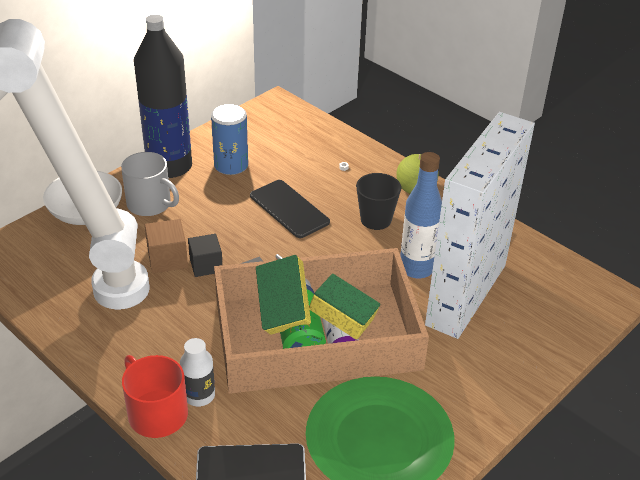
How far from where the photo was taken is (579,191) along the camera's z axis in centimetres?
291.0

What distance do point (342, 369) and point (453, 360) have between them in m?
0.181

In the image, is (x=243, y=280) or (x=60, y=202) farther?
(x=60, y=202)

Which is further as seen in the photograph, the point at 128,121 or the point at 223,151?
the point at 128,121

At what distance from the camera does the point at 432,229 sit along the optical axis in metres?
1.540

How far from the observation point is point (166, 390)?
1407mm

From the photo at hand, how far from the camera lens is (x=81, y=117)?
5.941ft

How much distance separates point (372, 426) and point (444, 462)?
118 mm

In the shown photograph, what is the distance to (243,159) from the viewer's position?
1.798 metres

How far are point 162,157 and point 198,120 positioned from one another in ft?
1.199

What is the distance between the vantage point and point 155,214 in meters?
1.718

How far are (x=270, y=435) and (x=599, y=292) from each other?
620 mm

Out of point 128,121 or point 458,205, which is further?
point 128,121

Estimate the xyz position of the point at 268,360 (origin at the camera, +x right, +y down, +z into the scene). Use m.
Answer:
(-0.075, 0.175, 1.378)

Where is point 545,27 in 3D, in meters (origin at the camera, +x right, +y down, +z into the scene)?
(0.693, -0.653, 2.916)

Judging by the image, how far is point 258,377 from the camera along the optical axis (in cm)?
139.9

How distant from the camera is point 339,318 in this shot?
1429 millimetres
